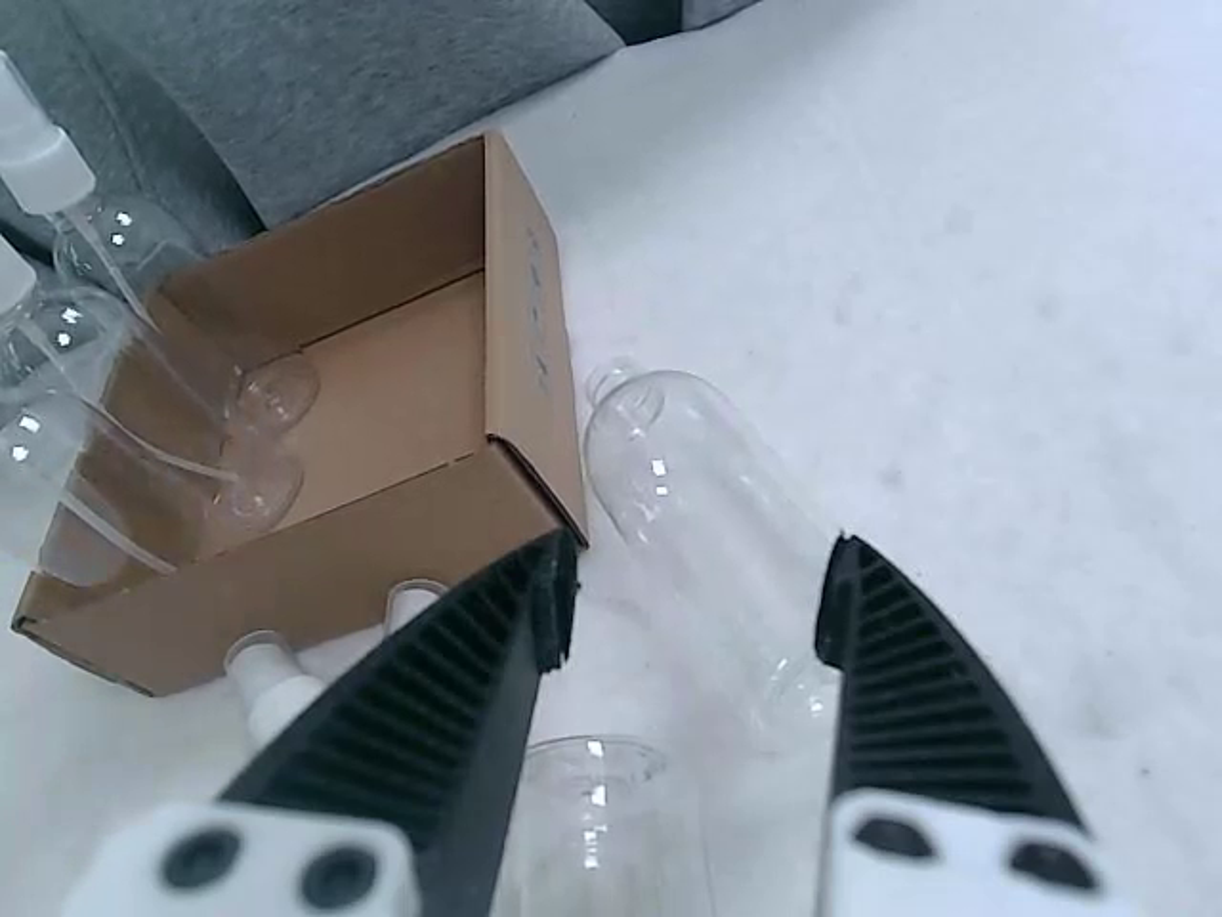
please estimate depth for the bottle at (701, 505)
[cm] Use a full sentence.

The bottle at (701, 505) lies at roughly 24.3 centimetres from the camera.

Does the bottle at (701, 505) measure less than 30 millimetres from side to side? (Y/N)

N

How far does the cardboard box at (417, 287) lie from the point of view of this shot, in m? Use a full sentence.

The cardboard box at (417, 287) appears at a camera distance of 0.353 metres.

